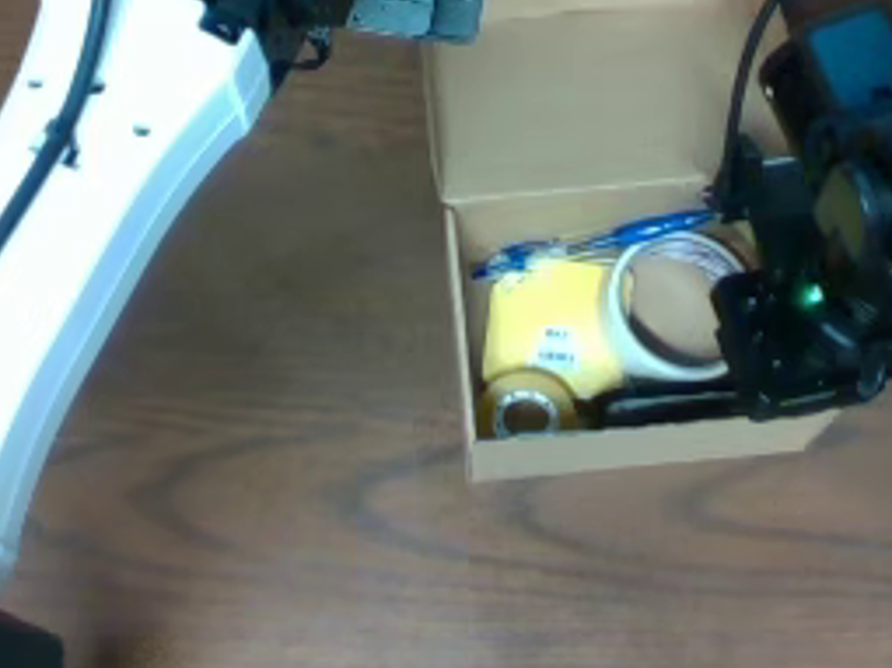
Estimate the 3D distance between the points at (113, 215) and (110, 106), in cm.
3.1
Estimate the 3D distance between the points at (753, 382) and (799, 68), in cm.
14.4
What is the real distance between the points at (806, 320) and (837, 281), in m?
0.036
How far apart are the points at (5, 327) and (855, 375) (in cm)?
42.6
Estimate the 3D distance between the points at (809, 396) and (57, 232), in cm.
39.8
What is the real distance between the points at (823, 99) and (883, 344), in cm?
11.2
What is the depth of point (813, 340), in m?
0.719
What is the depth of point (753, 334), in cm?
73.4
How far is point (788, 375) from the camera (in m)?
0.728
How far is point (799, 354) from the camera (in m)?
0.732
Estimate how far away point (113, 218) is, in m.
0.448
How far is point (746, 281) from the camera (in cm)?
74.6
